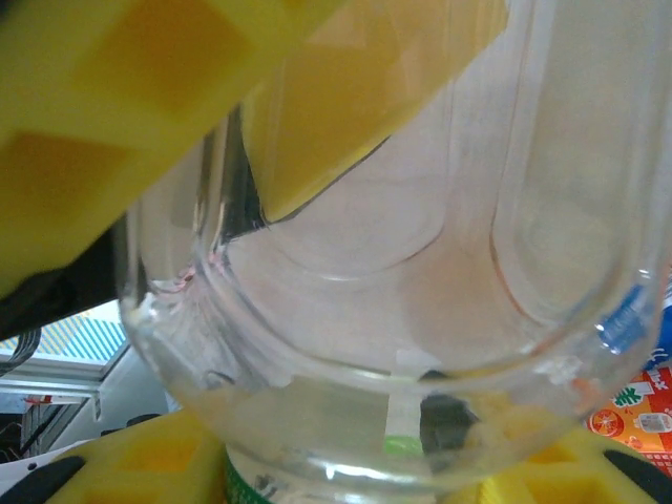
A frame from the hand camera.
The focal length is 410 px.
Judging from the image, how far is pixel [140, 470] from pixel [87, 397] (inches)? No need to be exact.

27 in

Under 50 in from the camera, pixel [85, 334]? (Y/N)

Y

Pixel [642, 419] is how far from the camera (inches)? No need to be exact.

8 in

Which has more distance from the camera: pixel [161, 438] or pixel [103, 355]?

Pixel [103, 355]

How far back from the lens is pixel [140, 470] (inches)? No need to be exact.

2 in

